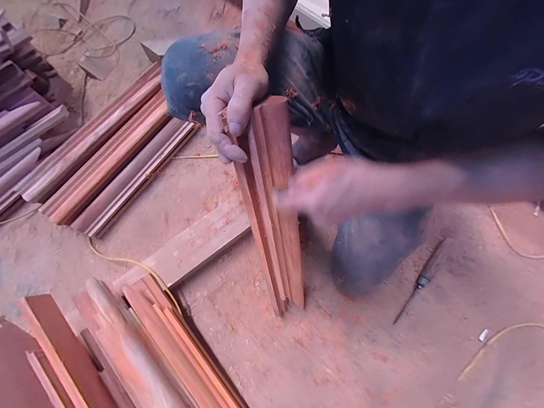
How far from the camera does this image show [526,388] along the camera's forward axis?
597mm

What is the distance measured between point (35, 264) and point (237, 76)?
834mm

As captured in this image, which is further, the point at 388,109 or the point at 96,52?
the point at 96,52

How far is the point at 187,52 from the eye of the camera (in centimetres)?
33.8

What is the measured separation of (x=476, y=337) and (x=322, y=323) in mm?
399

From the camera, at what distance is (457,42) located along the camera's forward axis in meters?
0.20

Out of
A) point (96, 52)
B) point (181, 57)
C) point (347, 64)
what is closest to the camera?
point (347, 64)

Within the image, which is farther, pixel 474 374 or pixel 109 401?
pixel 474 374

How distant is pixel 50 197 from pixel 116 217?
16.4 cm

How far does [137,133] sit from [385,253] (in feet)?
2.35

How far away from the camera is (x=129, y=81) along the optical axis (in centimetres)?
85.3

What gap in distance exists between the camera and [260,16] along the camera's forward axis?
315 millimetres

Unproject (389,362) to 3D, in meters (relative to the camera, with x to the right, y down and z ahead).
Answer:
(0.304, 0.410, 0.615)

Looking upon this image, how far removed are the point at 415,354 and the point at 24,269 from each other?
1.10 metres

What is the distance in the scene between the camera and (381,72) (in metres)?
0.28

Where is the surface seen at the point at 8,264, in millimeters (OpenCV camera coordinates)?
(-759, 175, 687)

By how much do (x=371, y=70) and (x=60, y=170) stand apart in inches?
31.04

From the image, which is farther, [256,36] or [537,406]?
[537,406]

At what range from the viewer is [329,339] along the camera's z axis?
628 millimetres

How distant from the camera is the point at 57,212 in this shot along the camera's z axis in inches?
24.35

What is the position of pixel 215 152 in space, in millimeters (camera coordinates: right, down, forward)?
(-182, -166, 770)

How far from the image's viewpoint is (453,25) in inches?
7.67

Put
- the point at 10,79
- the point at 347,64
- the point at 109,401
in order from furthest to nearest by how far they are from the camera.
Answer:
1. the point at 10,79
2. the point at 109,401
3. the point at 347,64
